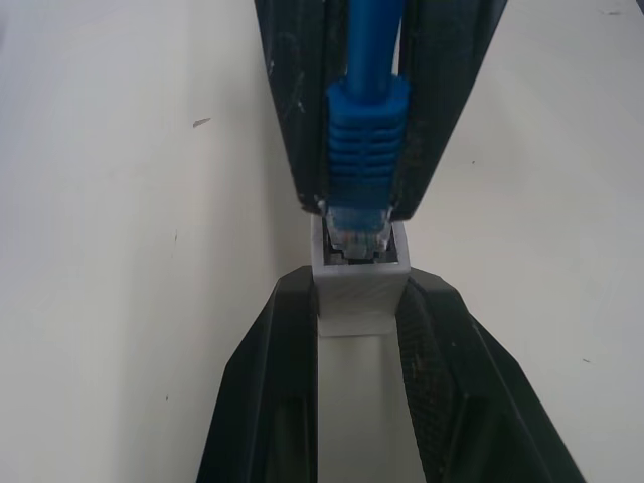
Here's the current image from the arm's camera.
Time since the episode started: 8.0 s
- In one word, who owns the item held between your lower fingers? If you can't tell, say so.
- Unknown
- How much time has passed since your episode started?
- 8.0 seconds
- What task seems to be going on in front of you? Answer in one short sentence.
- A cable's plug is being fitted into or pulled out of a small connector.
- Using depth, how far is the point at (392, 248) from the point at (547, 443) in centimeters? Roughly is fine. Return JSON.
- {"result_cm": 4}
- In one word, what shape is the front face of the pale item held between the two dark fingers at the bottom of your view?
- Rectangular
- Say the depth of the white coupler at (359, 268). Measure in centimeters. Roughly is fine. Return JSON.
- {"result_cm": 8}
